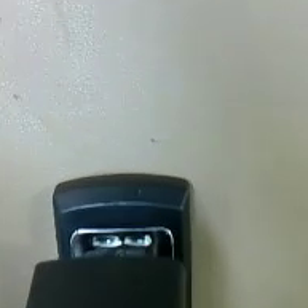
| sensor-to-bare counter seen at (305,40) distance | 5 in |
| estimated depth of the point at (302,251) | 6 in |
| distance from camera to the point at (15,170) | 6 in |
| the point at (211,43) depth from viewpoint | 5 in |
